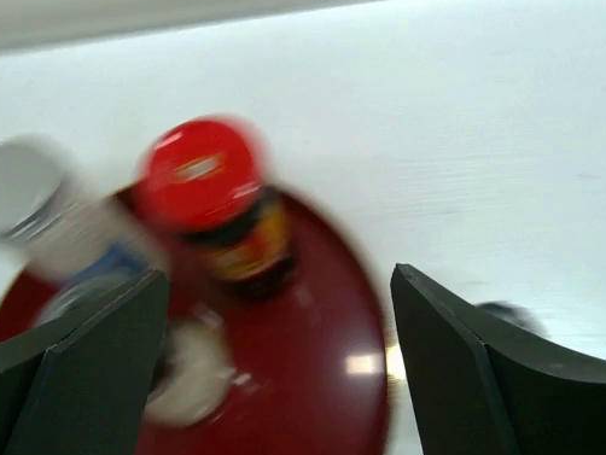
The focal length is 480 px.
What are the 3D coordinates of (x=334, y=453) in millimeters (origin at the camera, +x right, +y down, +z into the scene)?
(20, 142, 301)

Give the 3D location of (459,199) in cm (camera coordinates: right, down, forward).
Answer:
(12.0, -2.2, 36.7)

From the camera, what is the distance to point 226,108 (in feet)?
1.441

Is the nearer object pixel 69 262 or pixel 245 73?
pixel 69 262

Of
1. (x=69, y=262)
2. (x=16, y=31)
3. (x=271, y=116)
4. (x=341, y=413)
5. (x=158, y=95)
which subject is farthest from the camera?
(x=16, y=31)

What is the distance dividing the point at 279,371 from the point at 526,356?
0.267 metres

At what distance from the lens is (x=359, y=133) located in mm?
406

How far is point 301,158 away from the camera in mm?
404

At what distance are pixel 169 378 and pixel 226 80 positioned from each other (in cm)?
30.2

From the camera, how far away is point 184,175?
9.56 inches

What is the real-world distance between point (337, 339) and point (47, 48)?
453 millimetres

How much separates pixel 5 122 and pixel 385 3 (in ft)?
1.329

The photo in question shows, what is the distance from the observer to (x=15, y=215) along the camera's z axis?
23.0cm

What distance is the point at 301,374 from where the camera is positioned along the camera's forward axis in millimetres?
325

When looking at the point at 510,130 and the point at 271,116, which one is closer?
the point at 510,130

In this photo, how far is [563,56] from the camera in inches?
16.16

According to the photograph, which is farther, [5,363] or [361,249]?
[361,249]

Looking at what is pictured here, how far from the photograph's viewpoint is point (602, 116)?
38.0cm

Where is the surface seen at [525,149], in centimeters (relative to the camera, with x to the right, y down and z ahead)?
(17.7, -6.2, 37.7)

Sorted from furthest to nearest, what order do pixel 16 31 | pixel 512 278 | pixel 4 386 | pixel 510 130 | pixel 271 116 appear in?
1. pixel 16 31
2. pixel 271 116
3. pixel 510 130
4. pixel 512 278
5. pixel 4 386

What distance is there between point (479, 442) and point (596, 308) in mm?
289

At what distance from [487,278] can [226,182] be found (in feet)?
0.671

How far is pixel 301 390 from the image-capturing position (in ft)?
1.050
